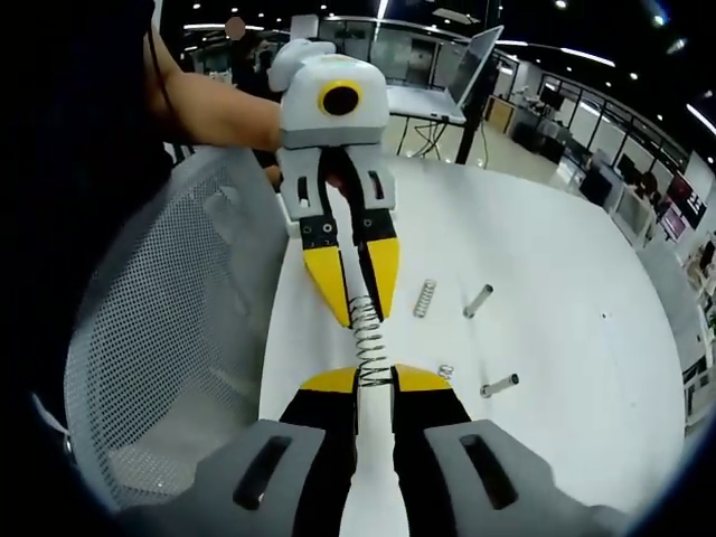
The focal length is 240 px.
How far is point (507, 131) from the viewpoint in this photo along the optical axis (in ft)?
12.640

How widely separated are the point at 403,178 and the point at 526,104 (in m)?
5.568

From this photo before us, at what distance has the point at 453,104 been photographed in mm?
468

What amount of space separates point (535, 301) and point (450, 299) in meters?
0.157

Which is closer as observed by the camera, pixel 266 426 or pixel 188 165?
pixel 266 426

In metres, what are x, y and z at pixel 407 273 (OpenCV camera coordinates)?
(0.055, 0.012, 0.321)

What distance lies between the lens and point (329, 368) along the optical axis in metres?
0.228

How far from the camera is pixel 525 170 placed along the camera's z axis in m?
2.824

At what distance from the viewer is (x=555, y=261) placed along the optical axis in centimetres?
37.4

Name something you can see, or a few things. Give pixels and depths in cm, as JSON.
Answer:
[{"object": "loose spring", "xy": [425, 299], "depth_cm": 28.8}, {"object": "smaller coil", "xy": [446, 371], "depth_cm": 23.2}]

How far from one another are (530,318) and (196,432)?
44.0cm

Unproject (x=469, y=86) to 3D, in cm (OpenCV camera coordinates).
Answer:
(20.4, -35.6, 34.4)

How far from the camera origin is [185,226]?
0.190 m

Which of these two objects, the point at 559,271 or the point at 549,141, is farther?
the point at 549,141

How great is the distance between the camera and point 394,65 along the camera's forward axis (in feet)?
12.842

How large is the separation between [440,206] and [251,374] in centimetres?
42.4

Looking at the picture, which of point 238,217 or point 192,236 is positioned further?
point 238,217

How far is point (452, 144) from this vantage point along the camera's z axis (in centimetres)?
273.7
